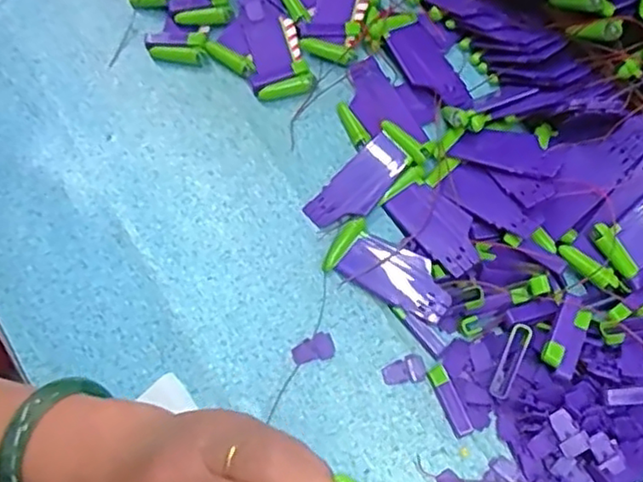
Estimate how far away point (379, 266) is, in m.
0.415
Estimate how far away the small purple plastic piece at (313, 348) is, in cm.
41.6
